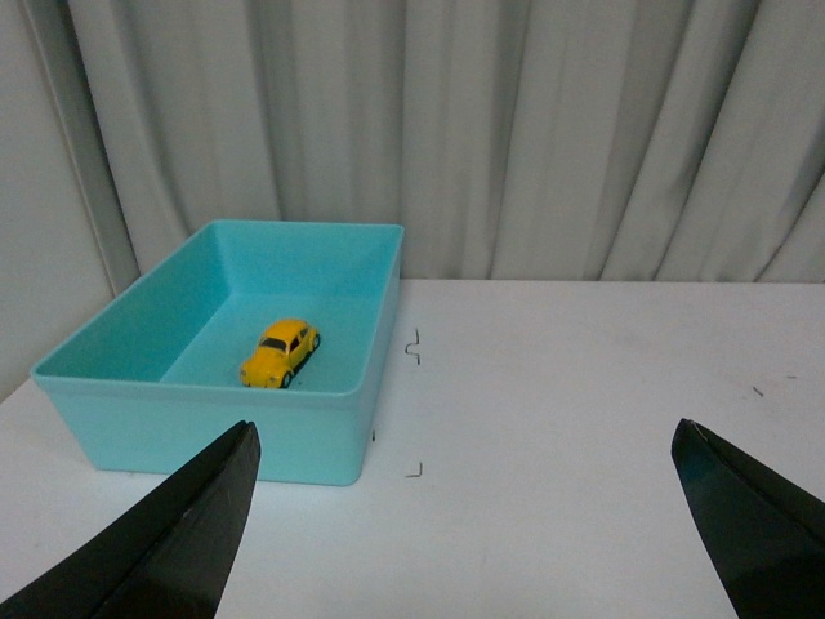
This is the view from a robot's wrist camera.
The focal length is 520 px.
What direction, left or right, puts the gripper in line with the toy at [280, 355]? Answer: Going by the photo, left.
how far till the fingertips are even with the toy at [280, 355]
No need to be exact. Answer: 31 centimeters ahead.
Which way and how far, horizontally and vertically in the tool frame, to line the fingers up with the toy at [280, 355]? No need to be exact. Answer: You'd move 13 centimeters to the left and 19 centimeters down.
